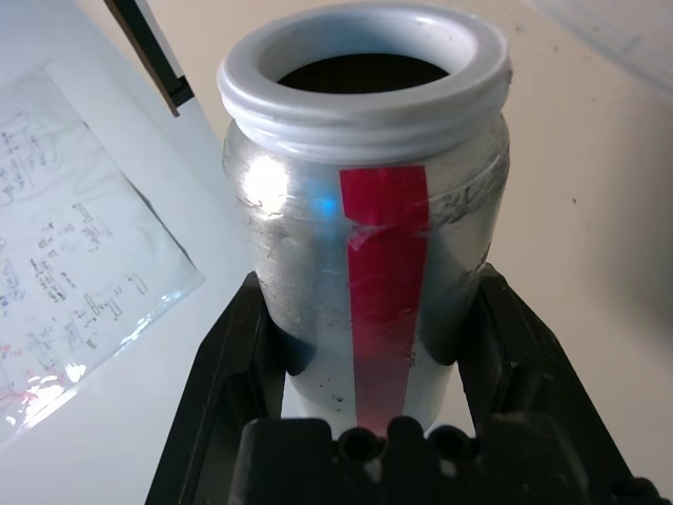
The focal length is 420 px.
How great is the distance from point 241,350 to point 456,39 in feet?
0.222

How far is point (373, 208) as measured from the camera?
60 mm

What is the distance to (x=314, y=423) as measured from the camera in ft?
0.216

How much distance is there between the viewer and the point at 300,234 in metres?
0.066

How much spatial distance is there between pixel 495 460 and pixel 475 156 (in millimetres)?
44

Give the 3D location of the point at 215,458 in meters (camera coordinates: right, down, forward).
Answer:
(-0.021, 0.034, 0.069)

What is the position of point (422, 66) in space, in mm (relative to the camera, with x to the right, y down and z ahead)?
(15, -34, 76)

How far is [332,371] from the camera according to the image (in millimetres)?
90

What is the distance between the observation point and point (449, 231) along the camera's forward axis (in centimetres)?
6.5

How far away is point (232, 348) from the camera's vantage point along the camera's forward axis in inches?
3.24

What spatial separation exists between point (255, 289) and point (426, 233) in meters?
0.050

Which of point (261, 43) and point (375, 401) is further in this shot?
point (375, 401)

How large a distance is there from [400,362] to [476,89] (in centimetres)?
5.5

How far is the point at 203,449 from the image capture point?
6.6cm

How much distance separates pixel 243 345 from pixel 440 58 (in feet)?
0.213

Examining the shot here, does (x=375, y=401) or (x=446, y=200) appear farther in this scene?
(x=375, y=401)

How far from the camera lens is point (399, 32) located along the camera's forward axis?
0.073 meters

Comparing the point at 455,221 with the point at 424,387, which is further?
the point at 424,387

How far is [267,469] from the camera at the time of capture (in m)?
0.058

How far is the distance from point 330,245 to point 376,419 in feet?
0.195

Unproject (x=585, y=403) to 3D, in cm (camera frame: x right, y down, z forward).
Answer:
(4.1, 2.5, 6.8)
